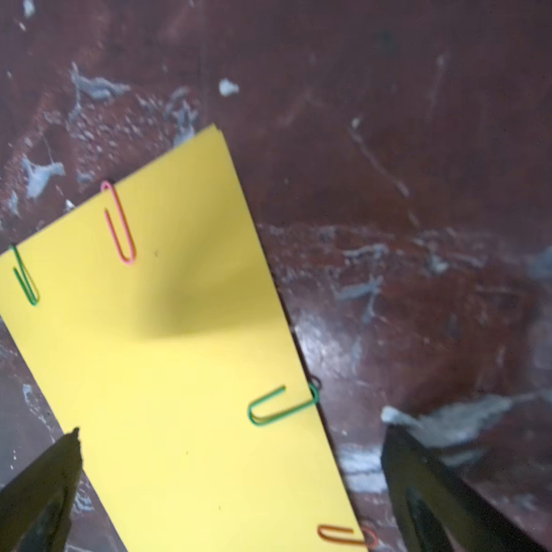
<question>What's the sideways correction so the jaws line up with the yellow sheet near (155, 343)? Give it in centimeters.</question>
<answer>left by 3.2 cm</answer>
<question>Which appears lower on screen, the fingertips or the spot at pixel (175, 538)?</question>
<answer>the spot at pixel (175, 538)</answer>
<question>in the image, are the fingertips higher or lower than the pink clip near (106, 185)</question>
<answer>lower</answer>
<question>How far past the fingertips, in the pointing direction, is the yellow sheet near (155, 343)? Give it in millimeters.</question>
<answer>~36 mm</answer>
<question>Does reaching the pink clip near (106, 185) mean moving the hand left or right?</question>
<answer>left</answer>
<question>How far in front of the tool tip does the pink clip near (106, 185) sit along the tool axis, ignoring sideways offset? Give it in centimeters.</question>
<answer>~4.8 cm</answer>
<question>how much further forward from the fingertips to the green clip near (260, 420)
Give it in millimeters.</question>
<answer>~17 mm</answer>
